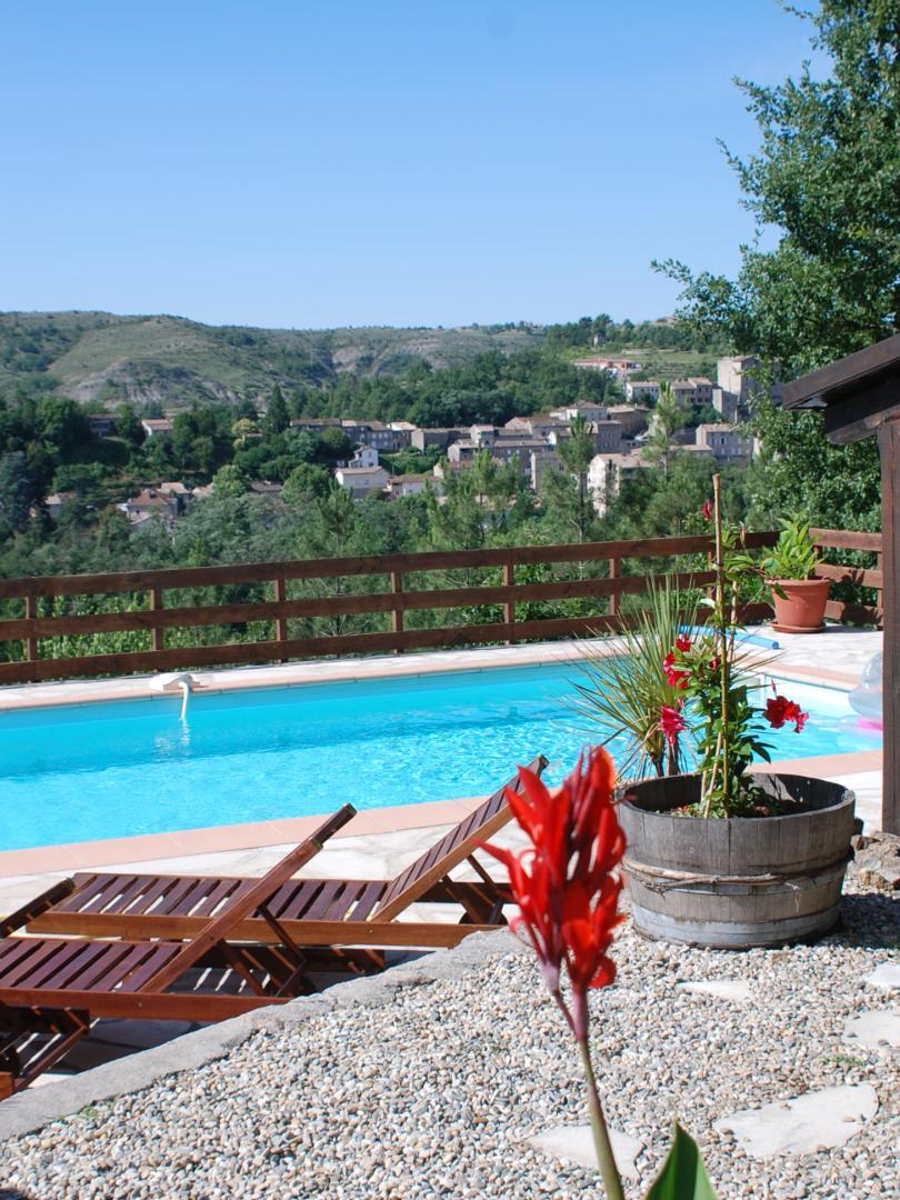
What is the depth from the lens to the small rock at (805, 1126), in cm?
275.6
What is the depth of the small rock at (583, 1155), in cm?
268.8
